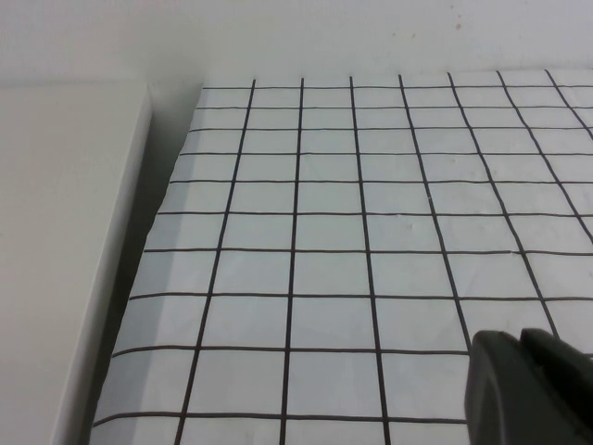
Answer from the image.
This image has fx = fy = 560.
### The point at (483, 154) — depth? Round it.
Roughly 18 inches

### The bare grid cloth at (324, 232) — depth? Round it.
Roughly 16 inches

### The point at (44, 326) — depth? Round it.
Roughly 13 inches

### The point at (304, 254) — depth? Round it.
Roughly 15 inches

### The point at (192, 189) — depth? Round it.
Roughly 17 inches

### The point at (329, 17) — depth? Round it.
Roughly 22 inches

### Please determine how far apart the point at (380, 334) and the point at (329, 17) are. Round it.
Roughly 14 inches

